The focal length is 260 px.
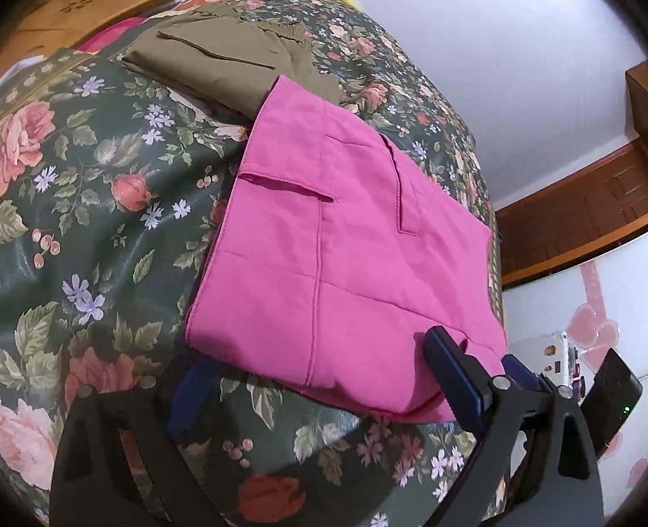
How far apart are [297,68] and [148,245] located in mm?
222

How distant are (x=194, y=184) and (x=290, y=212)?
0.070 metres

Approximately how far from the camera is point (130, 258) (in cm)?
10.6

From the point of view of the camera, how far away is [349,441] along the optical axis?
0.091 metres

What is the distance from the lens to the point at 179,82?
0.133 metres

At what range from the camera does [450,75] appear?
43.32 inches

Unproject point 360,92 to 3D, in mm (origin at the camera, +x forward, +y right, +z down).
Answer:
(279, 46, -220)

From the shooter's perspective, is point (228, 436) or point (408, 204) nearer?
point (228, 436)

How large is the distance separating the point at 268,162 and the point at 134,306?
9.9cm

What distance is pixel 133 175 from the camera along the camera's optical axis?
99 millimetres

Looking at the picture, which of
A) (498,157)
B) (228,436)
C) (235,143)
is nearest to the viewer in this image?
(228,436)

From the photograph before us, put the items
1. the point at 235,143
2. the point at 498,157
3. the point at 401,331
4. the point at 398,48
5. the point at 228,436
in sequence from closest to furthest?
the point at 228,436 < the point at 401,331 < the point at 235,143 < the point at 398,48 < the point at 498,157

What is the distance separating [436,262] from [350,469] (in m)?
0.125

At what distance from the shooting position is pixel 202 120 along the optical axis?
156 mm

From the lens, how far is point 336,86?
0.266 m

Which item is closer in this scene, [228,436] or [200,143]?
[228,436]

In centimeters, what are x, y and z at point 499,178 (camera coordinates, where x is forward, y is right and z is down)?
(176.7, 152.2, -73.1)

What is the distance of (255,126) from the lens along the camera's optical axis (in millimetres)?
125

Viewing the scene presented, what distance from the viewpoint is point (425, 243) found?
0.152 meters

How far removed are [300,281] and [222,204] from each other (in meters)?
0.081

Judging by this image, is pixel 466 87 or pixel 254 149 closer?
pixel 254 149

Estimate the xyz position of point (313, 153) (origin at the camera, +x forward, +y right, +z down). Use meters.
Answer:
(0.134, -0.006, -0.061)

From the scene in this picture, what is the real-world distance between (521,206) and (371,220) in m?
2.428
